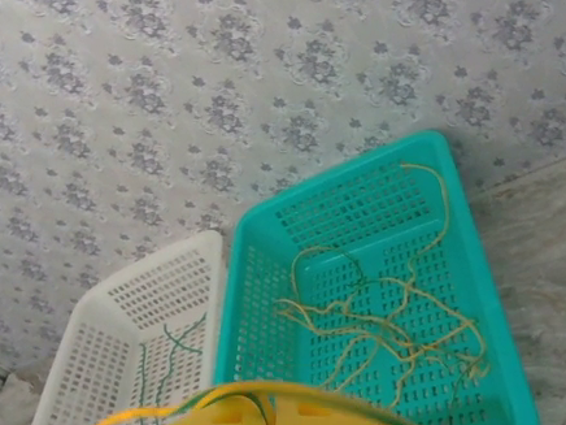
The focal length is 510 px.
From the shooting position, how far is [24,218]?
0.668 m

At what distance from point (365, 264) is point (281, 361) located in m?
0.154

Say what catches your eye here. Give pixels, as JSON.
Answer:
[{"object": "teal basket", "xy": [503, 423]}]

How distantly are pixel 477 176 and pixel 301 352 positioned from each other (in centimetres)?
28.7

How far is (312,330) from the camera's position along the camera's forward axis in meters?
0.549

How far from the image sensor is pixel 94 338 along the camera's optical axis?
694mm

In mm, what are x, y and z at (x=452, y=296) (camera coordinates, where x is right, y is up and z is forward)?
(170, -85, 513)

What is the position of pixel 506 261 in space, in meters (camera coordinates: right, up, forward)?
(0.223, -0.050, 0.512)

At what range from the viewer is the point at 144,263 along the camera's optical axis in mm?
686

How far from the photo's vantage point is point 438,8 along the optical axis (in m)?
0.469

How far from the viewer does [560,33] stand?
482mm

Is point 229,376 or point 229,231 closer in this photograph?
point 229,376

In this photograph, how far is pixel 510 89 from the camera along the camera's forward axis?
522 mm

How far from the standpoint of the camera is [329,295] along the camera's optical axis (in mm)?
603

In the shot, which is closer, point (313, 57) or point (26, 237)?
point (313, 57)

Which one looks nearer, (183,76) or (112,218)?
(183,76)

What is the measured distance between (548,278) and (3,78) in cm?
58.3

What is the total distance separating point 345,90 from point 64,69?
29.3 centimetres
